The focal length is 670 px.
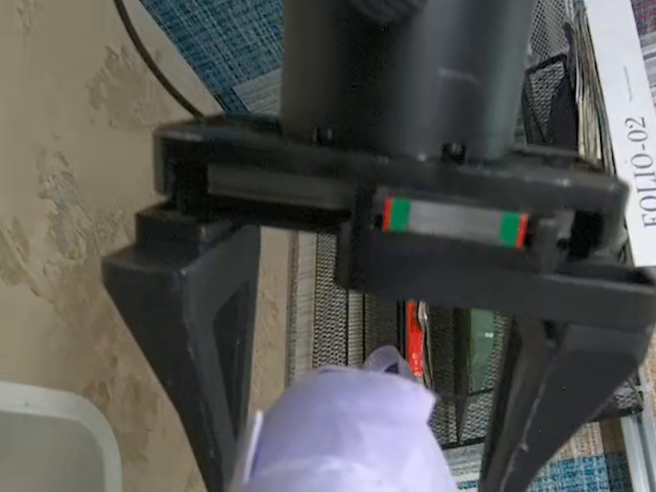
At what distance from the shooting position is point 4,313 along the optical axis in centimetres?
46.1

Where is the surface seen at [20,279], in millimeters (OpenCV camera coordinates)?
(-214, 25, 482)

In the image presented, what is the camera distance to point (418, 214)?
155mm

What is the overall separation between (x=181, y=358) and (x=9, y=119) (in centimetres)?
41.5

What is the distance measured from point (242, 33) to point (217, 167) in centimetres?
70.4

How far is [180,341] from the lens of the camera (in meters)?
0.167

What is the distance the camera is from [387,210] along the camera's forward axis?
0.156 metres

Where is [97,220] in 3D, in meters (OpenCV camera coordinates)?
(-0.189, -0.016, 0.575)

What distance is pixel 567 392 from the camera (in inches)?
6.13

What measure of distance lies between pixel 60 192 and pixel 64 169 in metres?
0.022

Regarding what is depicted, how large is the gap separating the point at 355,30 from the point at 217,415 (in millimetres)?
97

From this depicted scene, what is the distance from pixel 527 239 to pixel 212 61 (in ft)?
2.488

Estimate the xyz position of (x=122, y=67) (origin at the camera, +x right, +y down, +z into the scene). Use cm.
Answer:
(-19.1, -14.9, 67.2)

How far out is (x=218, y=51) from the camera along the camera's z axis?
855mm

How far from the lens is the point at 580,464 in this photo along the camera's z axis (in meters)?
0.646

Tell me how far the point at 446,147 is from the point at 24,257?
416 millimetres

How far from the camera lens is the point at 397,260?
6.15 inches

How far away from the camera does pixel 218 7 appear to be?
31.95 inches
